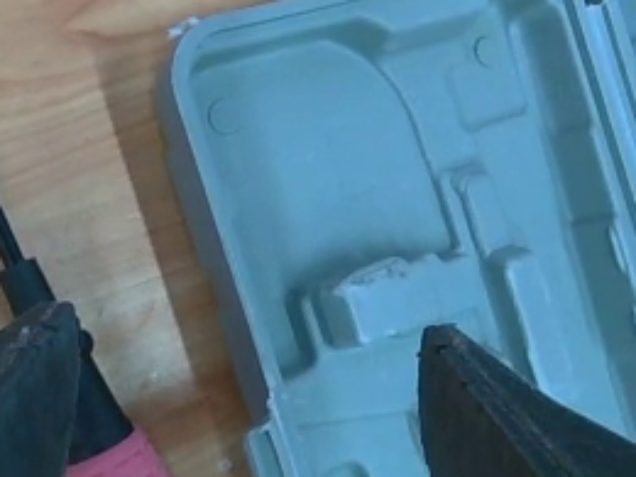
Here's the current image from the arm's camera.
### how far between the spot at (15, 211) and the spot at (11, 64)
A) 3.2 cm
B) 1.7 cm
A

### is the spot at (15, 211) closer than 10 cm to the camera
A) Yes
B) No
B

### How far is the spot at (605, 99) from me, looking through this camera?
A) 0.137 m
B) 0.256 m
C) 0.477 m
B

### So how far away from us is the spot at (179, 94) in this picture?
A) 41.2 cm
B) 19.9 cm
B

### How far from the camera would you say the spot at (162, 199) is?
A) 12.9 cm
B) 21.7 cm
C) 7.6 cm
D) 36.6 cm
B

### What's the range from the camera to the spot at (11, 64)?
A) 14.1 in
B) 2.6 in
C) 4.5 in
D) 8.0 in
D

